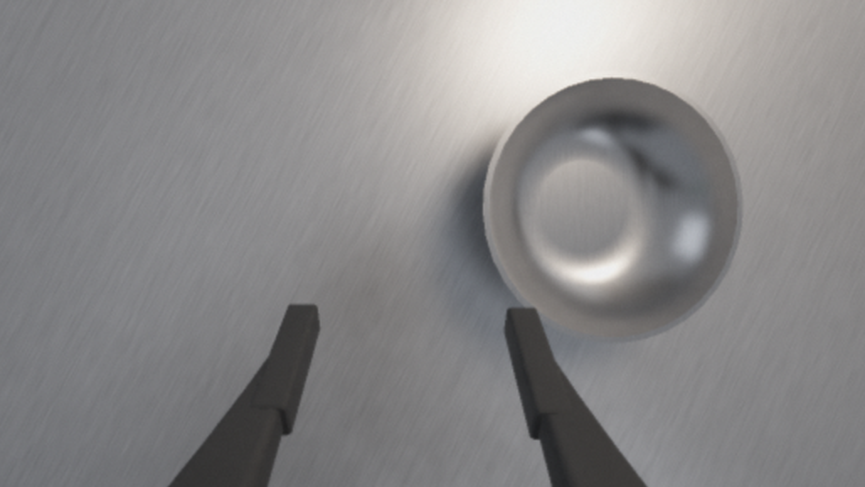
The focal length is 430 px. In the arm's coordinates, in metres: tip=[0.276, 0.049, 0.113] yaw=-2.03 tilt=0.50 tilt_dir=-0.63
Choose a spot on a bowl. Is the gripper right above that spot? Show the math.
Bowl: at (613, 206)
Spot straight below the gripper: (392, 261)
Offset right in the picture: about 0.128 m
Offset up in the picture: about 0.033 m
Picture right, in the arm's axes = (cos(yaw), sin(yaw)) = (cos(-2.03), sin(-2.03)) = (-0.443, -0.896)
Picture up, in the arm's axes = (-sin(yaw), cos(yaw)) = (0.896, -0.443)
Move = offset right * picture right + offset up * picture up = 0.128 * (-0.443, -0.896) + 0.033 * (0.896, -0.443) = (-0.027, -0.129) m
Target = tip + move = (0.276, 0.049) + (-0.027, -0.129) = (0.249, -0.080) m
Distance to move = sqrt((-0.027)^2 + (-0.129)^2) = 0.132 m
Lined up (within 0.02 m)? 0.132 >= 0.02, so no
